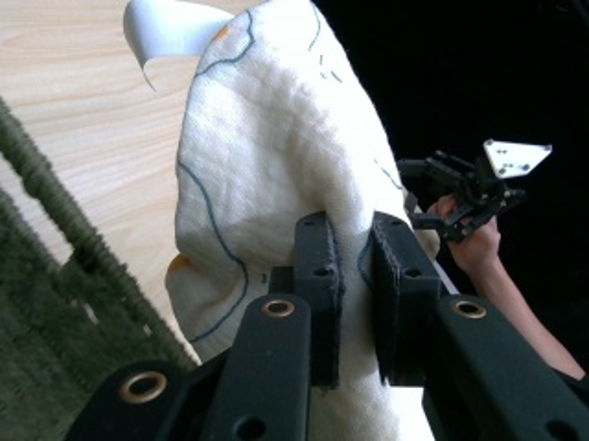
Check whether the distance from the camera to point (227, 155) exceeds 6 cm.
yes
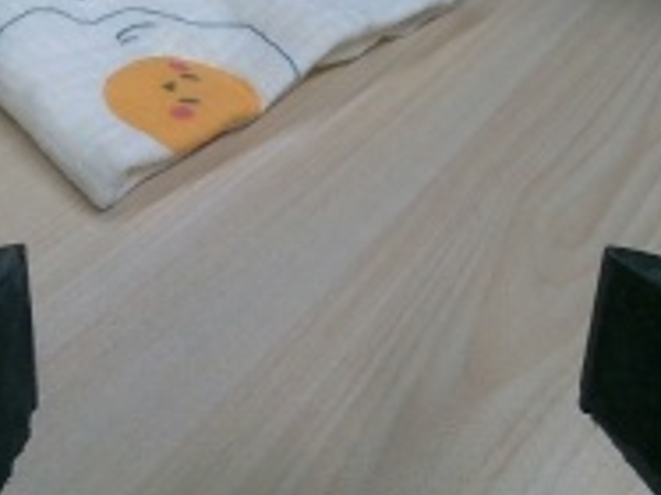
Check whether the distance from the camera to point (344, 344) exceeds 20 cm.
no
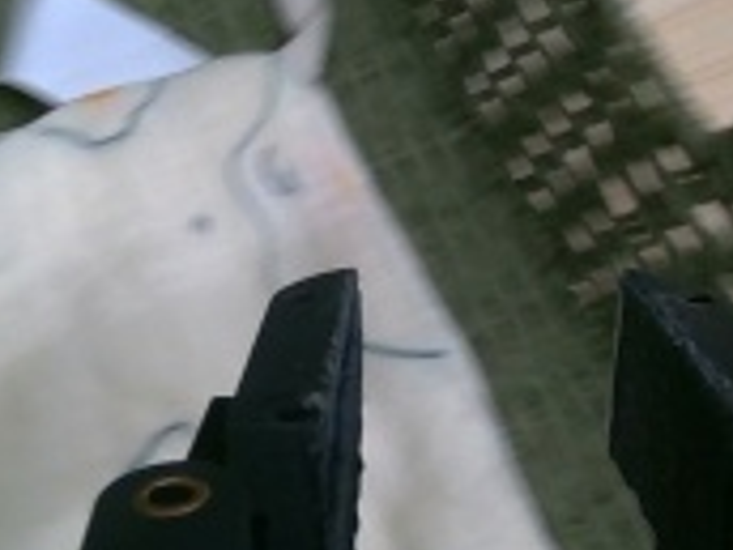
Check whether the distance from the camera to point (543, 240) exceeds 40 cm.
no
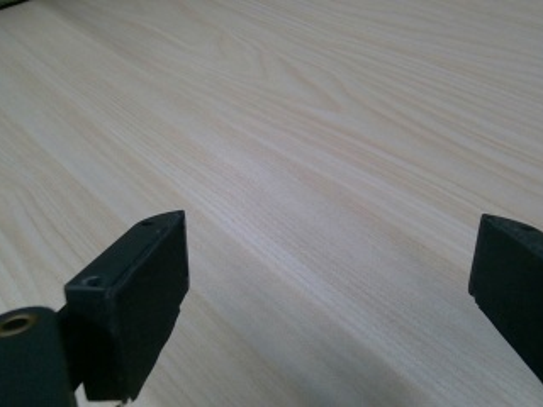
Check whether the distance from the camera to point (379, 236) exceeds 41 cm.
no
